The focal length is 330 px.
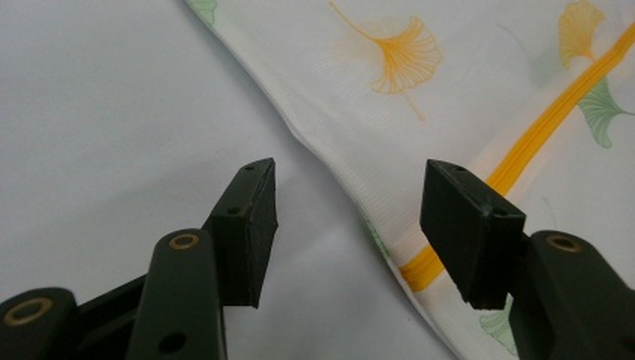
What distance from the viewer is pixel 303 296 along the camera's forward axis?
12.1 cm

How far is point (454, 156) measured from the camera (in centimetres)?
15.4

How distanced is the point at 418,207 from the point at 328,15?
0.100 m

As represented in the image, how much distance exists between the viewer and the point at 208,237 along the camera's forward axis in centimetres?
7.1

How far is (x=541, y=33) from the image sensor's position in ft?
0.634

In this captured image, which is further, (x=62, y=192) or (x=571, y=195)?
(x=571, y=195)

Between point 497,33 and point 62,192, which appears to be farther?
point 497,33

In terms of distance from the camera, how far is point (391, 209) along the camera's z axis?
0.138 m

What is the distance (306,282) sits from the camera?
0.122 meters

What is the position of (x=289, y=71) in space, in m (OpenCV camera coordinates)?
(-0.012, -0.048, 0.143)

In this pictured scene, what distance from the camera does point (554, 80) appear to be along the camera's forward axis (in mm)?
185

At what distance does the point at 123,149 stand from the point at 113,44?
1.73 inches

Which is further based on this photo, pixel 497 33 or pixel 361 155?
pixel 497 33

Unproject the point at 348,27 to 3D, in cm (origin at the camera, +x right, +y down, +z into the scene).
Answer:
(1.5, -7.4, 15.8)

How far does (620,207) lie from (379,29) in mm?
160

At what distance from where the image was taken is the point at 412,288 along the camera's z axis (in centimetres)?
13.1

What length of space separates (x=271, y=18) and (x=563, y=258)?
0.141 m

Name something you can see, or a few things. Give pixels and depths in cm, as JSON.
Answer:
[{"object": "zipper", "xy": [538, 138], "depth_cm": 17.1}]
